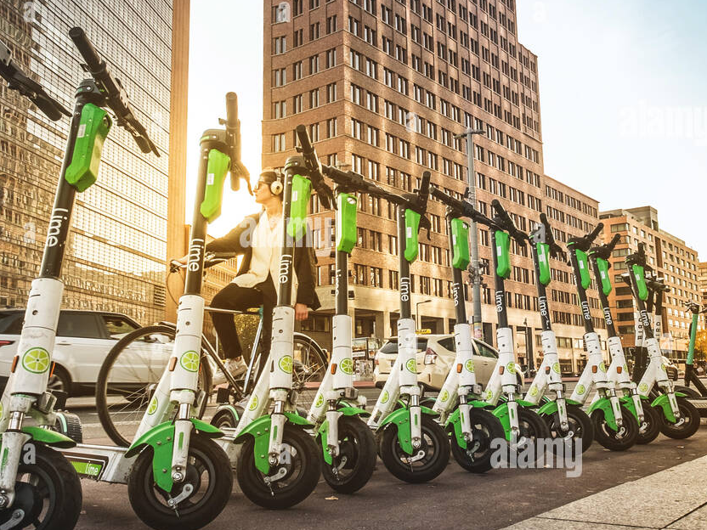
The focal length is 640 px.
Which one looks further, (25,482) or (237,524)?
(237,524)

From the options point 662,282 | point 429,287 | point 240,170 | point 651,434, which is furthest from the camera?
point 429,287

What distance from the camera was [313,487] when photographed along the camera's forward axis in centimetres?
393

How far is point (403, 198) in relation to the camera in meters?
5.99

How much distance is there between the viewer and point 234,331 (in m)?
5.72

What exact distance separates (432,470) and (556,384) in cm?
242

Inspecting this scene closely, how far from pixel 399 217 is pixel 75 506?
415 cm

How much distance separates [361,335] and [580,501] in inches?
1949

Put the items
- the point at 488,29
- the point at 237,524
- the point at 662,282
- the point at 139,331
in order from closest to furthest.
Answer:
the point at 237,524, the point at 139,331, the point at 662,282, the point at 488,29

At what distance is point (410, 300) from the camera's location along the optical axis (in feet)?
17.8

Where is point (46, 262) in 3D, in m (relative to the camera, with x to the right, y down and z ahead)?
(-1.51, -0.01, 3.01)

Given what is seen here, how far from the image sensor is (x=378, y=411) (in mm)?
5443

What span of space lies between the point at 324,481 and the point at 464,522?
1.60m

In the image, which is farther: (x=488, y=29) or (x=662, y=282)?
(x=488, y=29)

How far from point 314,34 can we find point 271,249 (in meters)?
57.5

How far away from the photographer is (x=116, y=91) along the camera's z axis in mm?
3475

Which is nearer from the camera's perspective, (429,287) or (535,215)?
(429,287)

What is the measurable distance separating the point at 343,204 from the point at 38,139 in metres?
82.2

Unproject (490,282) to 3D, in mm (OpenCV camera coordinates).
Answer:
(16124, 2105, 78411)

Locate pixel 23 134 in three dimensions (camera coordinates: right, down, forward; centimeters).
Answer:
(-3937, -1560, 7291)

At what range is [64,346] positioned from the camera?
10.4m

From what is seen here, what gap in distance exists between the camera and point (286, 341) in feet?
14.2

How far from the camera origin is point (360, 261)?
53.2m
